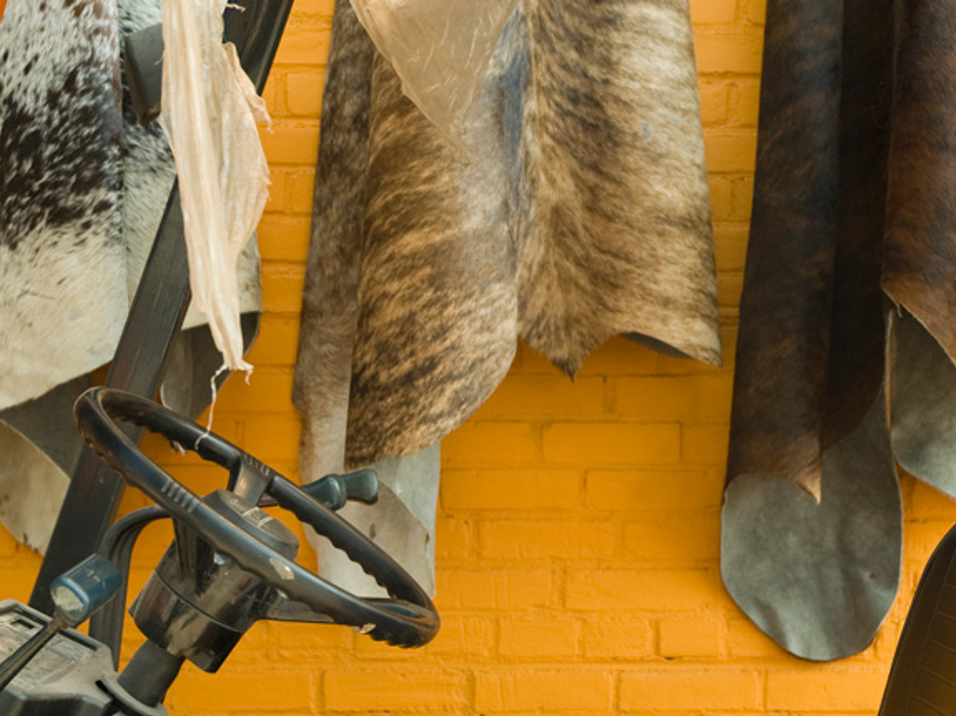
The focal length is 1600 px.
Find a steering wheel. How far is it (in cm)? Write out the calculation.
Location: (246, 547)
Endpoints: (80, 397), (429, 640)
Apparent size = sqrt((429 - 80)^2 + (640 - 397)^2) = 425 px
Actual size ≈ 34.4 cm
Depth = focal length * actual size / apparent size = 1600 * 34.4 / 425 = 129.5 cm
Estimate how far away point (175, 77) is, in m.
1.247
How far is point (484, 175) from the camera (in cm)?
180.1
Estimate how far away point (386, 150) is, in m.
1.841
